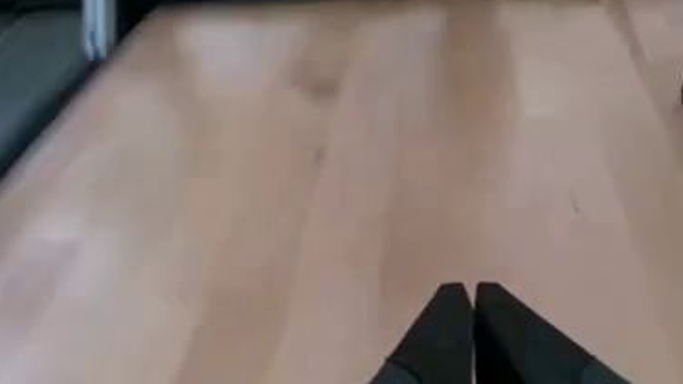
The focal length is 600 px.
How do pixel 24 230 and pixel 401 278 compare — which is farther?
pixel 24 230

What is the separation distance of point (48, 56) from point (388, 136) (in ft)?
1.228

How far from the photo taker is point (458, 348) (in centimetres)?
7.6

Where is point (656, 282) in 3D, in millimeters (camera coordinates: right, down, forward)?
(163, 46, 292)

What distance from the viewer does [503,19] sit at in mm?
555

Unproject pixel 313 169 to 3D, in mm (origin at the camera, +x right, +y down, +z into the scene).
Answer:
(-18, -15, 411)

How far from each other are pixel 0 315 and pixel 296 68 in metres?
0.293

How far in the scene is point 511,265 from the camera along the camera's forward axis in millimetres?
316

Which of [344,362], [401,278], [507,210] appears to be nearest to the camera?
[344,362]

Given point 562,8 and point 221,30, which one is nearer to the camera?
point 562,8

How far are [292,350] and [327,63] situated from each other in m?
0.302

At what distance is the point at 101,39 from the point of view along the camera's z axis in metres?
0.613

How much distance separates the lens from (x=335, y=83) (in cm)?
50.0

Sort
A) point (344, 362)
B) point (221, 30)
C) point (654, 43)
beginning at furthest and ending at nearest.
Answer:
1. point (221, 30)
2. point (654, 43)
3. point (344, 362)

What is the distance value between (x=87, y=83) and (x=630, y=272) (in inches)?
19.04

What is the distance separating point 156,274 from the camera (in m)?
0.353

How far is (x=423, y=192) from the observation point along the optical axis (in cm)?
37.7

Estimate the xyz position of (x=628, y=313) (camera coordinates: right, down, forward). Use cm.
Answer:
(14.2, 6.0, 28.0)

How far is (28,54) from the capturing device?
62.2 centimetres

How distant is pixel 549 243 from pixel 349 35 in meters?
0.318

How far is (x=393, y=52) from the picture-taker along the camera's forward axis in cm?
53.0

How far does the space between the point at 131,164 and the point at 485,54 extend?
0.295 m
